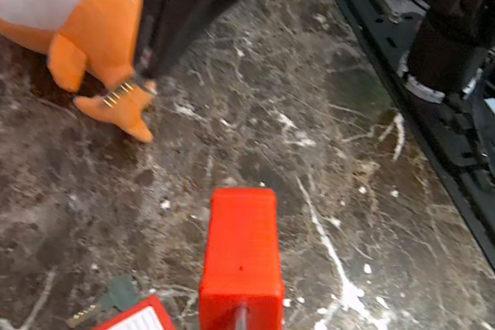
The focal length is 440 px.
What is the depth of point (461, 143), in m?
0.386
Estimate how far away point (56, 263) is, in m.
0.311
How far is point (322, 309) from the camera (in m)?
0.303
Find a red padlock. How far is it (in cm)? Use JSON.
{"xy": [241, 301], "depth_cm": 10.2}
